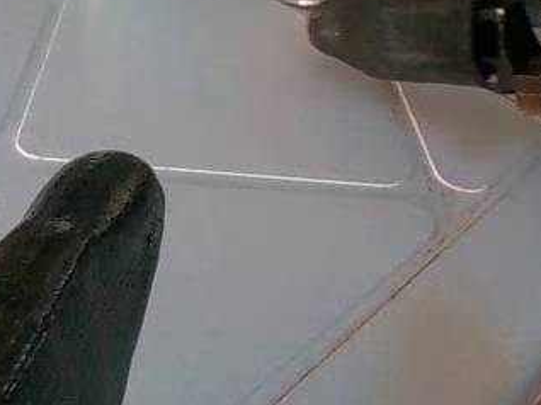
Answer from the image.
the spot at <74, 237> z-depth:
77 millimetres
closest between the spot at <368, 74> and the spot at <540, 380>:
The spot at <540, 380>
the spot at <133, 317> z-depth:
93 millimetres
the spot at <286, 201> camera depth:
175 millimetres
